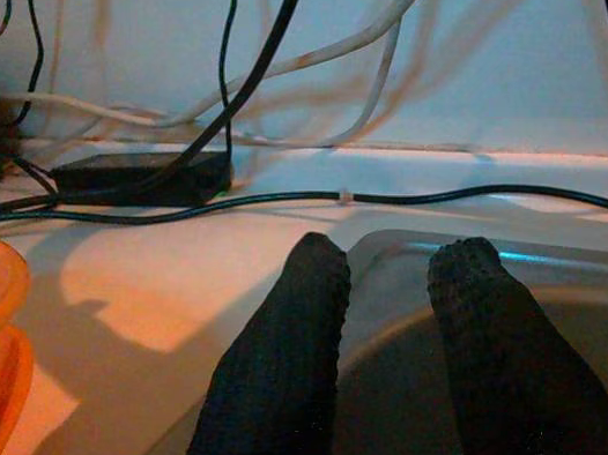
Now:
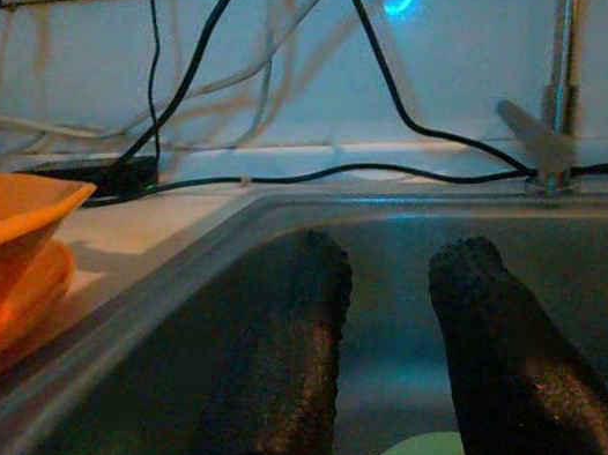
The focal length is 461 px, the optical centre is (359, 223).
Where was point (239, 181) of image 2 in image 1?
[338, 198]
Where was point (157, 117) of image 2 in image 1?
[229, 102]
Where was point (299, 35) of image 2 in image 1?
out of view
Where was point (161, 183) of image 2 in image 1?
[235, 189]
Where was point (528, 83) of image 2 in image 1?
out of view
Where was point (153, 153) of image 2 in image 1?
[225, 148]
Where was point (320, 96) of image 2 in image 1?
[469, 78]
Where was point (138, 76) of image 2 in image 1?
[212, 43]
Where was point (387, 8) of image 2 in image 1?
out of view
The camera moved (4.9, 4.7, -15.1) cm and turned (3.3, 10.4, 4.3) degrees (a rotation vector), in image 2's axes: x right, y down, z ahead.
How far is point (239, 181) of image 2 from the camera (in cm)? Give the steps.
Match in image 1: (338, 198)
Lens distortion: small
Corrected for the turn = (338, 198) rotated by (-3.3, -10.4, -4.3) degrees = (252, 229)
Shift in y = 229 − 181 = 48 px
Pixels from centre = 229 − 223 = 6 px
Depth = (focal length × move down − pixels from centre × move ahead) ÷ shift = (461 × 4.7 − 6 × (-15.1)) ÷ 48 = (2166.7 − (-90.6)) ÷ 48 = 2257.3 ÷ 48 = 47.0 cm
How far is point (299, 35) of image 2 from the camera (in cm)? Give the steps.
Match in image 1: out of view, so can't triangulate
Depth ≈ 44.6 cm
